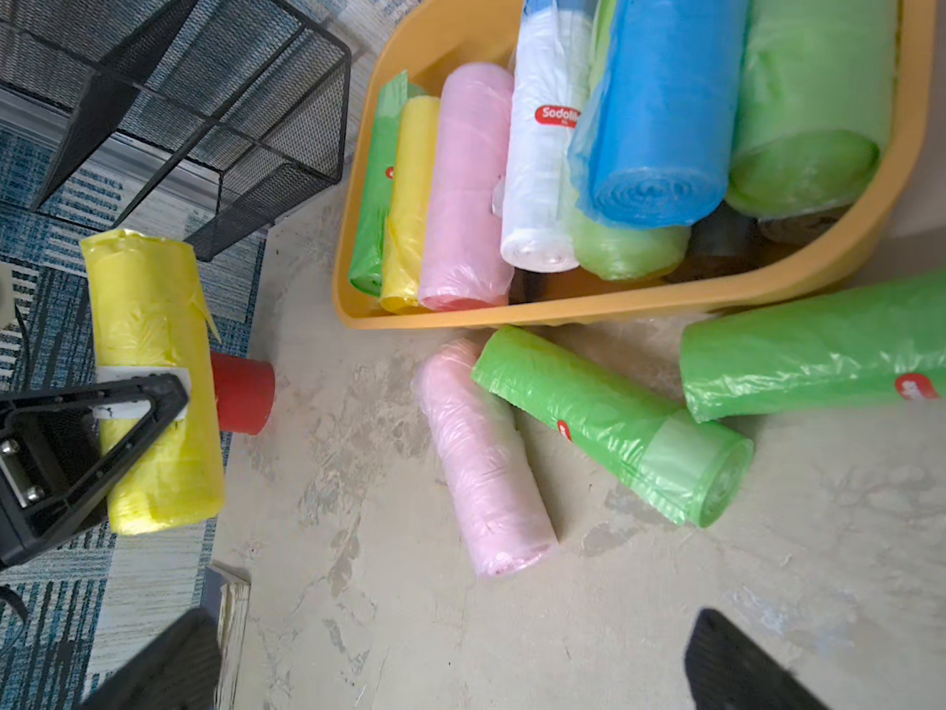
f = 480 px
the depth move for the blue roll at pixel (668,93) to reach the pink roll at pixel (500,512), relative to the camera, is farther
Horizontal move in the image needed to bring the pink roll at pixel (500,512) to the blue roll at pixel (668,93): right.
Measured against the green roll at pixel (683,461), the pink roll at pixel (500,512) falls to the left in the image.
In image terms, the vertical direction the blue roll at pixel (668,93) must move to reach the green roll at pixel (683,461) is down.
